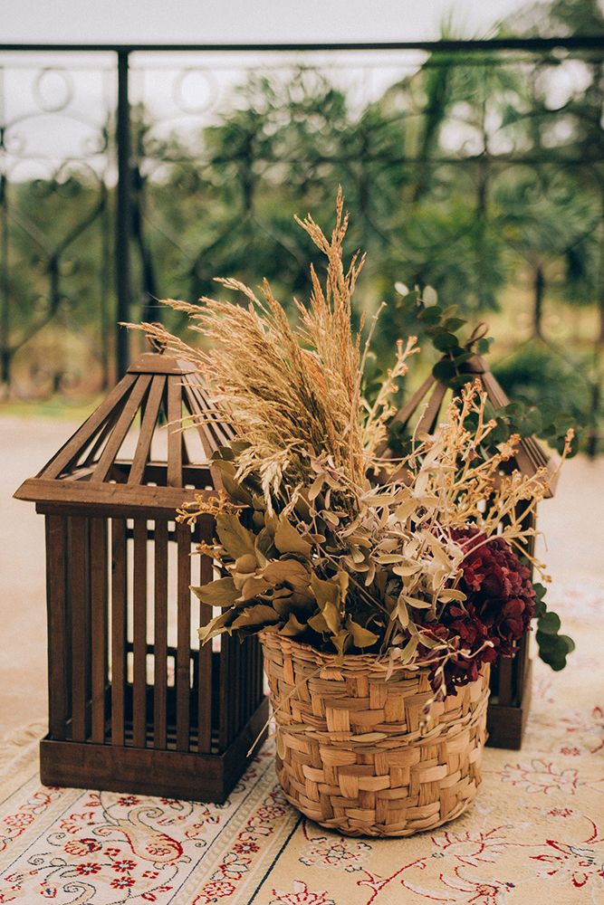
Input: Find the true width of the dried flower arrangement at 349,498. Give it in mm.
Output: Around 441 mm across.
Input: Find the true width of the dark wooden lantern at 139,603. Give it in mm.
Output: Around 214 mm across.
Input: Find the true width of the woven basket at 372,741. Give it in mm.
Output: Around 217 mm across.
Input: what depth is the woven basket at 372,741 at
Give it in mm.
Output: About 1125 mm from the camera.
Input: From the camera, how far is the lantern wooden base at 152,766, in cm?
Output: Somewhere near 123.0 cm.
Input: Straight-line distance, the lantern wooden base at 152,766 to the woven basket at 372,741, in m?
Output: Best guess: 0.247 m.
